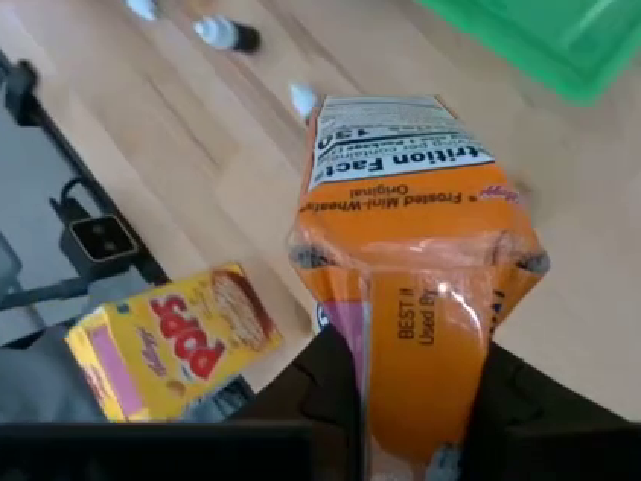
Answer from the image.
**Is the orange packet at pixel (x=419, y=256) sitting left or right of the yellow box at pixel (x=162, y=346) in the photo?**
Right.

**Is the yellow box at pixel (x=162, y=346) too wide relative to a 40 mm gripper opening?**
Yes.

**If the gripper picked up the orange packet, would it bring it closer to the camera or farther from the camera to place it at the yellow box at pixel (x=162, y=346)?**
Farther.

**With respect to the picture, does the yellow box at pixel (x=162, y=346) head down or up to reach the orange packet?**
Up.

